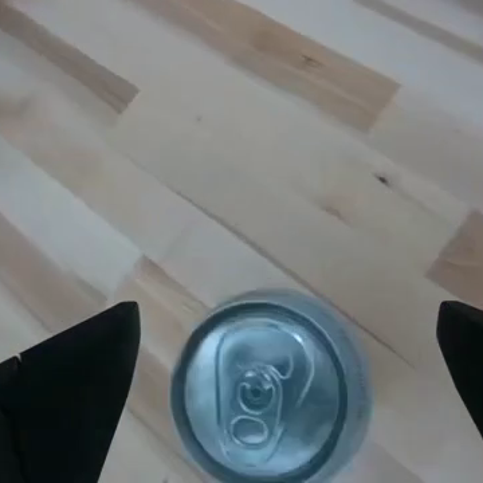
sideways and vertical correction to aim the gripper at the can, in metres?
Left: 0.004 m / down: 0.027 m
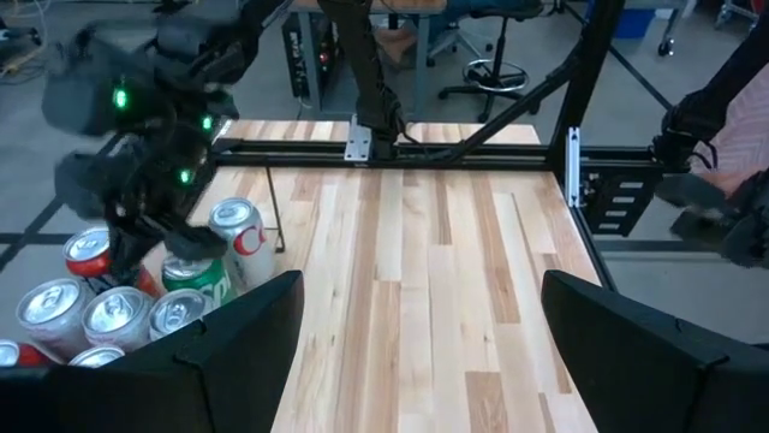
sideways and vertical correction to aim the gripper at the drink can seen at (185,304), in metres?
Left: 0.216 m / down: 0.159 m
